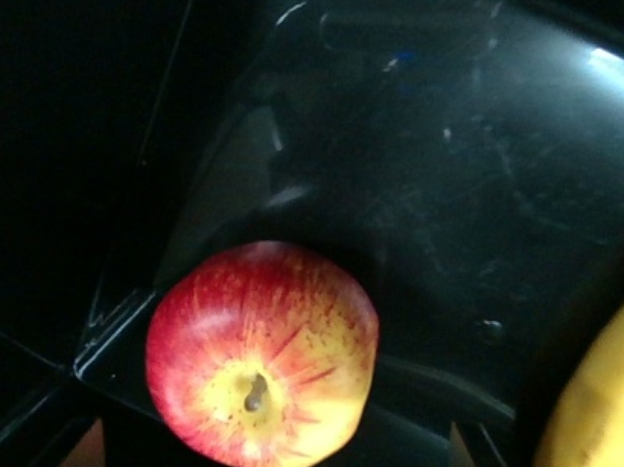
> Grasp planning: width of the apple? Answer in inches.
2.7 inches.
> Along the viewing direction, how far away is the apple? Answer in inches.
6.6 inches.
